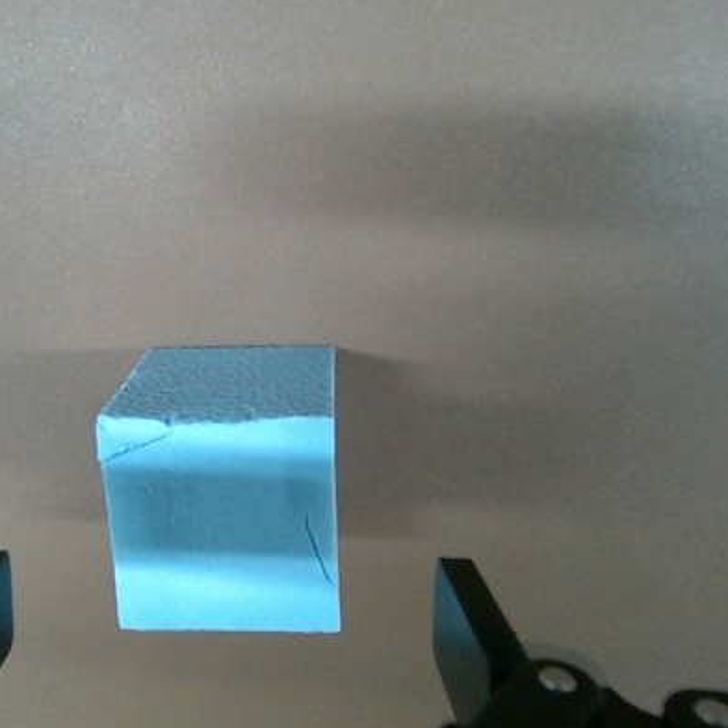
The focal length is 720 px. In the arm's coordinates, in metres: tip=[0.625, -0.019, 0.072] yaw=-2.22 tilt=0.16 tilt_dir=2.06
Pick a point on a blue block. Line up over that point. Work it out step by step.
Blue block: at (220, 494)
Going straight down, the gripper lands at: (234, 553)
Offset right in the picture ≈ -0.003 m
Offset up in the picture ≈ 0.015 m
Picture right, in the arm's axes = (cos(yaw), sin(yaw)) = (cos(-2.22), sin(-2.22)) = (-0.605, -0.797)
Picture up, in the arm's axes = (-sin(yaw), cos(yaw)) = (0.797, -0.605)
Move = offset right · picture right + offset up · picture up = -0.003 · (-0.605, -0.797) + 0.015 · (0.797, -0.605) = (0.014, -0.007) m
Goal = tip + move = (0.625, -0.019) + (0.014, -0.007) = (0.639, -0.026) m
Length of the move = √(0.014² + (-0.007)²) = 0.016 m
Lined up to begin with (within 0.02 m)? 0.016 < 0.02, so yes
